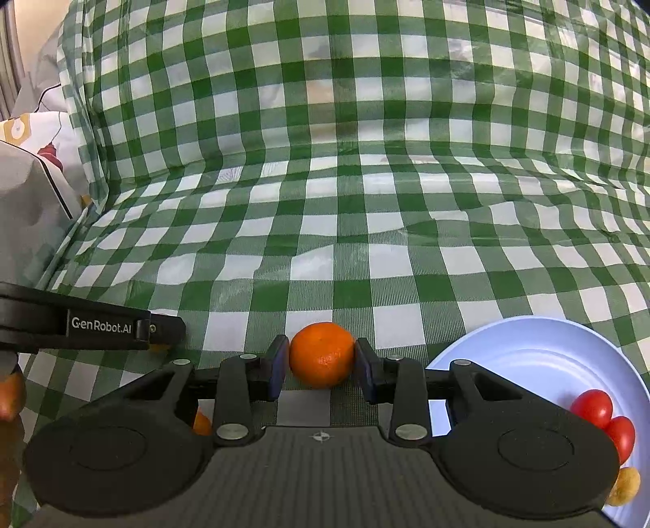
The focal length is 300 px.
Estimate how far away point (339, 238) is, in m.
0.26
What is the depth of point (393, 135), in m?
0.36
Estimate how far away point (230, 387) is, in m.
0.08
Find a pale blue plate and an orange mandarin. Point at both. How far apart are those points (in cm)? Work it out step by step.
Pale blue plate: pixel (540, 358), depth ≈ 15.7 cm
Orange mandarin: pixel (322, 353), depth ≈ 13.5 cm
Difference across the image ≈ 14.5 cm
Depth difference = 15.7 − 13.5 = 2.2 cm
Total distance = √(difference across the image² + depth difference²) = √(14.5² + 2.2²) = 14.7 cm
